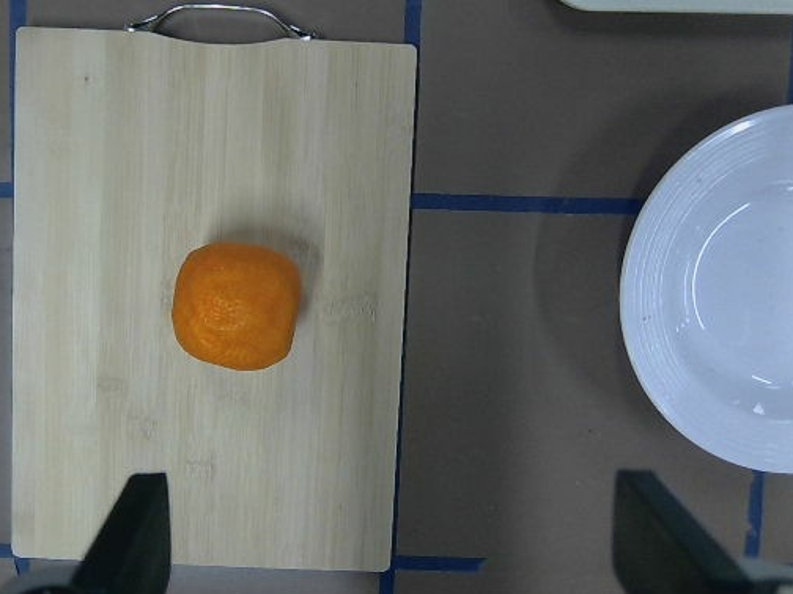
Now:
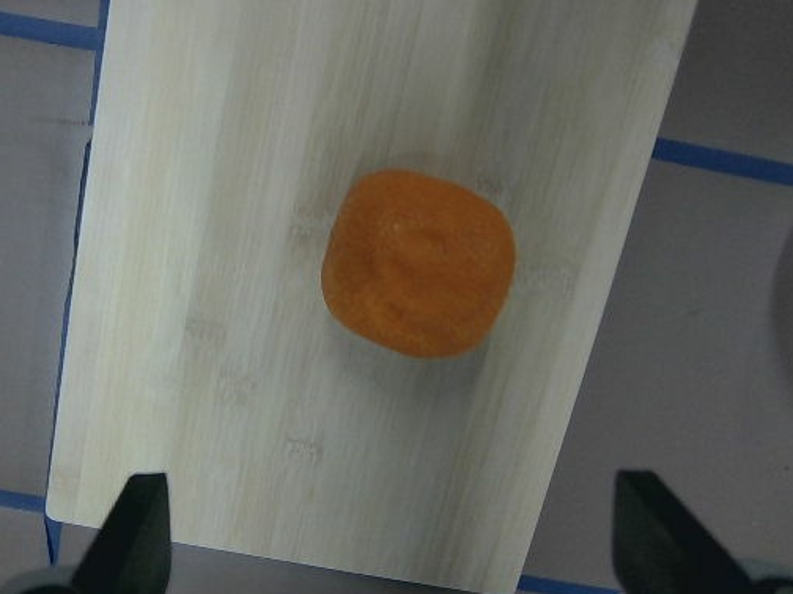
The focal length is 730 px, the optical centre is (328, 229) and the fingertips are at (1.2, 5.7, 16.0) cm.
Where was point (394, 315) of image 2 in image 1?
[213, 338]
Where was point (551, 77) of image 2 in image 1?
[325, 164]
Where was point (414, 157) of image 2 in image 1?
[240, 234]
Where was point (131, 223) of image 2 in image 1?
[48, 315]
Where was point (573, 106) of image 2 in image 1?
[345, 181]
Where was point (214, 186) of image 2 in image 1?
[103, 277]
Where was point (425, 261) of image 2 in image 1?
[226, 298]
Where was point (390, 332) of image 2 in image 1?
[214, 351]
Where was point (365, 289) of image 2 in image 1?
[192, 323]
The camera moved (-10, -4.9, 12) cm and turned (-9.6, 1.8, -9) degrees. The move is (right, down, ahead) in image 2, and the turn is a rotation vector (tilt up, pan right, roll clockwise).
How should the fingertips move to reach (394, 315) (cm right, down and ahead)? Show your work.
In image 1: (213, 338)
Lens distortion: small
With the camera's turn undone = (213, 338) rotated by (9.6, -1.8, 9) degrees = (184, 195)
Parallax in x = 184 - 394 = -210 px
Pixels from centre = 184 - 328 = -144 px
Depth = (focal length * move right - pixels from centre * move ahead) / parallax = (730 * (-10) - (-144) * 12) / (-210) = (-7300 - (-1728)) / (-210) = -5572 / (-210) = 26.5 cm
Right of the camera = (x - centre x) * depth / focal length = (394 - 328) * 26.5 / 730 = 2.4 cm
Down from the camera = (y - centre y) * depth / focal length = (315 - 229) * 26.5 / 730 = 3.1 cm
Offset = (right, down, depth) - fingertips = (2.4, 3.1, 26.5) - (1.2, 5.7, 16.0) = (1.2, -2.6, 10.5) cm
Between the fingers? no
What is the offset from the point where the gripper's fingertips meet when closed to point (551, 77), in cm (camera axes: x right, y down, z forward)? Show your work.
In image 1: (325, 164)
Lens distortion: small
With the camera's turn undone = (325, 164) rotated by (9.6, -1.8, 9) degrees = (322, 37)
Parallax in x = 322 - 551 = -229 px
Pixels from centre = 322 - 328 = -6 px
Depth = (focal length * move right - pixels from centre * move ahead) / parallax = (730 * (-10) - (-6) * 12) / (-229) = (-7300 - (-72)) / (-229) = -7228 / (-229) = 31.6 cm
Right of the camera = (x - centre x) * depth / focal length = (551 - 328) * 31.6 / 730 = 9.7 cm
Down from the camera = (y - centre y) * depth / focal length = (77 - 229) * 31.6 / 730 = -6.6 cm
Offset = (right, down, depth) - fingertips = (9.7, -6.6, 31.6) - (1.2, 5.7, 16.0) = (8.5, -12.3, 15.6) cm
Between the fingers? no
